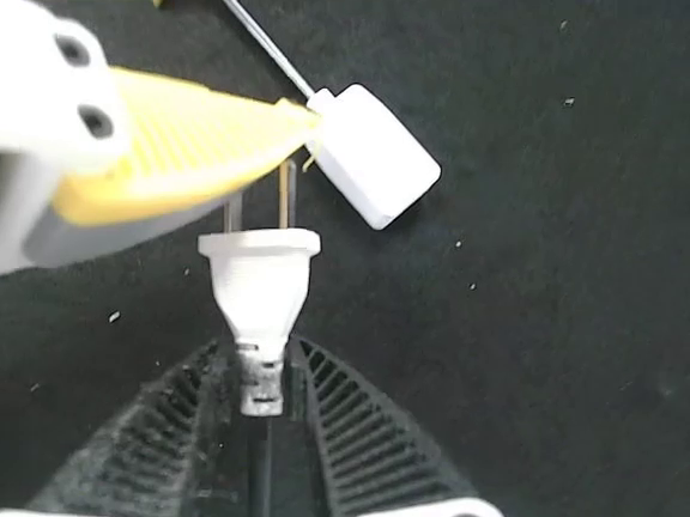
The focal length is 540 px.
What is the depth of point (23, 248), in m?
0.084
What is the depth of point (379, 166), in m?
0.206
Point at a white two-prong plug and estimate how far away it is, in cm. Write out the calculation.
Pixel: (260, 279)
Edge pixels: (258, 230), (271, 415)
Size in pixels = sqrt((271 - 258)**2 + (415 - 230)**2) = 185 px
Actual size ~ 4.3 cm
Distance from the camera = focal length * actual size / size in pixels = 540 * 4.3 / 185 = 12.6 cm
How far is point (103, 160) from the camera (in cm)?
7.4
